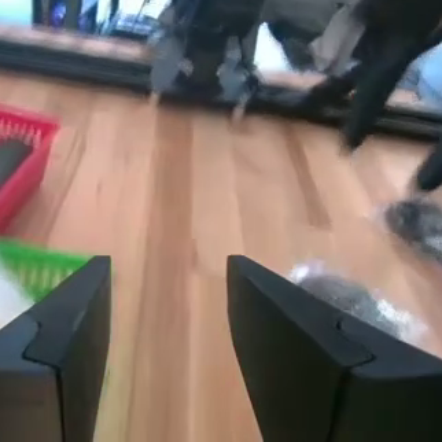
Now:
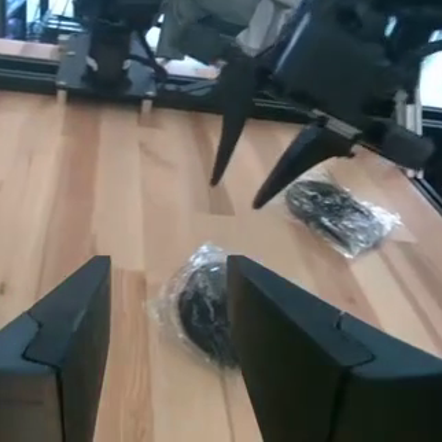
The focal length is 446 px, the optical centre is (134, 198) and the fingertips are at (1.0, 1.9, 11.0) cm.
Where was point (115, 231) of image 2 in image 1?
[215, 235]
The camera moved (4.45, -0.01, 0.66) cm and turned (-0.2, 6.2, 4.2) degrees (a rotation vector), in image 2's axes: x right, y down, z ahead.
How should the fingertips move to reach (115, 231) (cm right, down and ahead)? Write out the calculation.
In image 1: (215, 235)
Lens distortion: small
With the camera's turn undone = (215, 235) rotated by (0.2, -6.2, -4.2) degrees = (168, 229)
Disparity in x = 168 - 115 = 53 px
Pixels from centre = 168 - 134 = 34 px
Depth = (focal length * move right - pixels from centre * move ahead) / disparity = (446 * 4.45 - 34 * 0.66) / 53 = (1984.7 - 22.44) / 53 = 1962.26 / 53 = 37.0 cm
Right of the camera = (x - centre x) * depth / focal length = (115 - 134) * 37.0 / 446 = -1.6 cm
Down from the camera = (y - centre y) * depth / focal length = (231 - 198) * 37.0 / 446 = 2.7 cm
From the fingertips = (right, down, depth) - fingertips = (-1.6, 2.7, 37.0) - (1.0, 1.9, 11.0) = (-2.6, 0.8, 26.0) cm
If I closed now, would that point be between the fingertips? no
